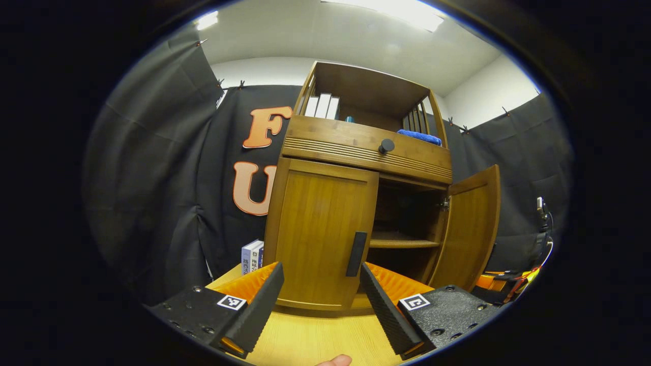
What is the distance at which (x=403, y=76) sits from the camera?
1.628 m

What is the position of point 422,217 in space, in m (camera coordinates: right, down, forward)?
(0.419, 0.157, 0.587)

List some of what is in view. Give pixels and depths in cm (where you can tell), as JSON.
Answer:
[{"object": "floor", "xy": [305, 340]}, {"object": "brown wooden shoe cabinet", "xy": [356, 152], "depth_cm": 44.4}]

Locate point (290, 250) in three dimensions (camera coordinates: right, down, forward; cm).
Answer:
(-9.1, 20.3, 40.9)

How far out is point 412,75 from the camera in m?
1.488

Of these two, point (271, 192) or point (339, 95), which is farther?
point (339, 95)

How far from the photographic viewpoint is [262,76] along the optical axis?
1.240m

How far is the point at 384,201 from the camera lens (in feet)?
2.577

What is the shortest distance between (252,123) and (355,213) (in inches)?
34.04

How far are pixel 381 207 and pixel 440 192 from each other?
33.3cm

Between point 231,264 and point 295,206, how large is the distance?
842 mm

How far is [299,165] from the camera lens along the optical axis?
427 mm

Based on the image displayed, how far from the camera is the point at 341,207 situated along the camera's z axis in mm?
428

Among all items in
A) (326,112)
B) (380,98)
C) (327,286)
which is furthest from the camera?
(380,98)

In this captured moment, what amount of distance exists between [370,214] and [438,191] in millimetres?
321

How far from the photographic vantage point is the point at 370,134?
46.0 centimetres

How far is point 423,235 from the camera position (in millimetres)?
546

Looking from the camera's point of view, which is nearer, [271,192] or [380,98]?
[271,192]
